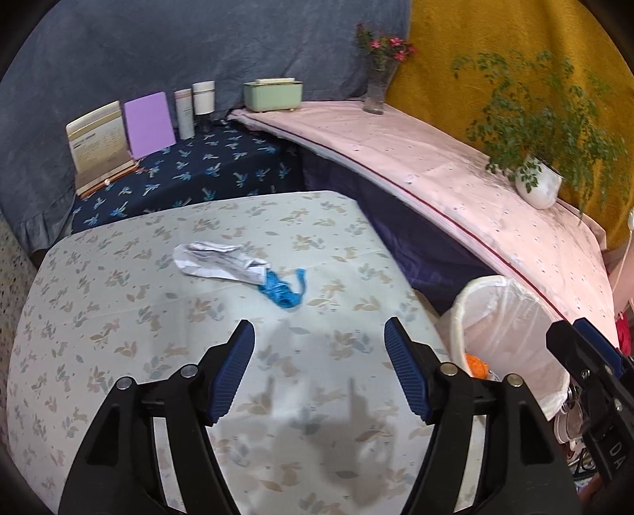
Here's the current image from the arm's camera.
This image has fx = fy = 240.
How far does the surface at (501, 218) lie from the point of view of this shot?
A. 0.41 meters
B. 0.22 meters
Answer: A
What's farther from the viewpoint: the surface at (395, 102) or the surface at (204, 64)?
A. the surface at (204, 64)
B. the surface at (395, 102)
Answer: B
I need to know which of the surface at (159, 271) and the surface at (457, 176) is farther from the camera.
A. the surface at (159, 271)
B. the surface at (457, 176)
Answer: B
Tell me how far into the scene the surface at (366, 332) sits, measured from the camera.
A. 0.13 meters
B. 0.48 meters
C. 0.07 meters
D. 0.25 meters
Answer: D
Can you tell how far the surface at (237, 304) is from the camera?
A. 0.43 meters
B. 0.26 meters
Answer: B
